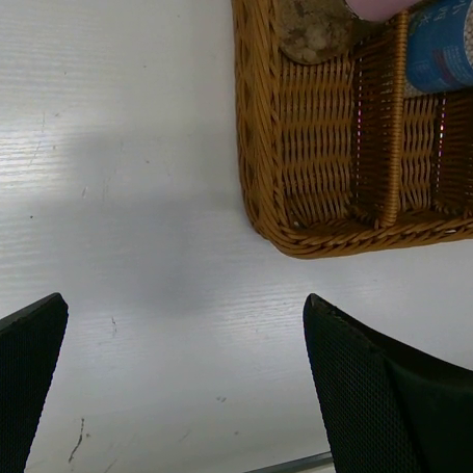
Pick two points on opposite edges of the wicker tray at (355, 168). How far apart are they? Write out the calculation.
Real size ≈ 15.2 cm
Edges: (382, 32), (382, 248)
Size in pixels = 248 − 32 = 216 px
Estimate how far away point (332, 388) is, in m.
0.114
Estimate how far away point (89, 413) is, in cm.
33.0
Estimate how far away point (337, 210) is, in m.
0.343
